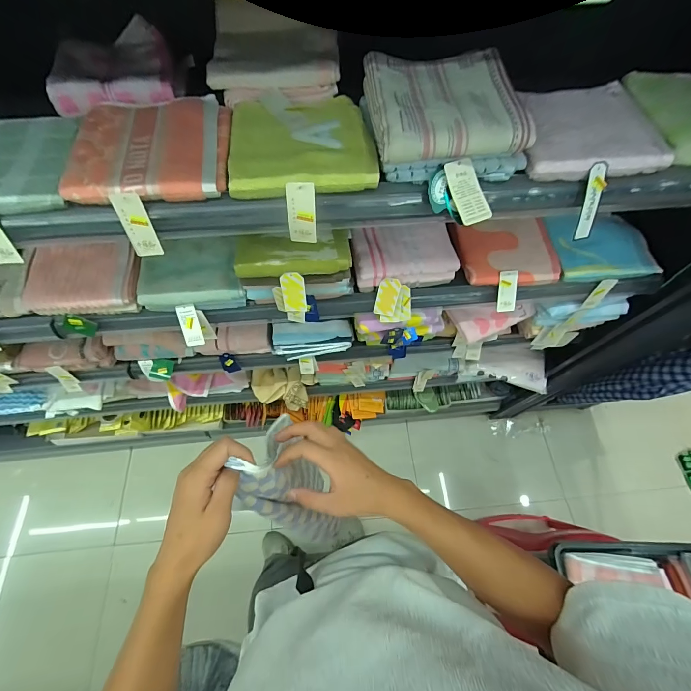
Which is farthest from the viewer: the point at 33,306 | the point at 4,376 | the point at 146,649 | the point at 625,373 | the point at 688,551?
the point at 625,373

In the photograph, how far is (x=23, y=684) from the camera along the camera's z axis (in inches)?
50.17

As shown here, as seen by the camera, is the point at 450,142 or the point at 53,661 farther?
the point at 53,661

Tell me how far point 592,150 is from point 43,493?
7.163 ft

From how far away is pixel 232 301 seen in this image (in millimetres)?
606

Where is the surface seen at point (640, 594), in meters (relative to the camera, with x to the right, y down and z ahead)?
(0.269, 0.228, 0.300)

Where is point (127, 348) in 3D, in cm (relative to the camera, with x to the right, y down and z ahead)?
(-52.4, 0.7, 78.9)

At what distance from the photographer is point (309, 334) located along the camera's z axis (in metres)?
0.80

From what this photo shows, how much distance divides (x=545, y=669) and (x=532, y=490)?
1.58 metres

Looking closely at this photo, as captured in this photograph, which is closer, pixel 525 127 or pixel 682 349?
pixel 525 127

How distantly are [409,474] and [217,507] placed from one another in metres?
1.35

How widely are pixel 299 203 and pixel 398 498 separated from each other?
1.222 feet

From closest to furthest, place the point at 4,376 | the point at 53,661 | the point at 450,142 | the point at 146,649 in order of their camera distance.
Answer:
the point at 146,649 < the point at 450,142 < the point at 4,376 < the point at 53,661

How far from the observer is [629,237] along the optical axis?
0.71m

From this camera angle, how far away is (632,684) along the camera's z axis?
0.754ft

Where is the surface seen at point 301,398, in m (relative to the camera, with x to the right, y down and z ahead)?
(-0.150, 0.182, 1.122)

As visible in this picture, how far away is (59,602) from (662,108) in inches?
94.19

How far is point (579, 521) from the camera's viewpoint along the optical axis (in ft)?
4.65

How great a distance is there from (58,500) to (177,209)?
1780mm

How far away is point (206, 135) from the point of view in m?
0.42

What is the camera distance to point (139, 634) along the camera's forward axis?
11.12 inches

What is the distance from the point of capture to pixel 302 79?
463 mm

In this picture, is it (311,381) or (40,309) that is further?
(311,381)
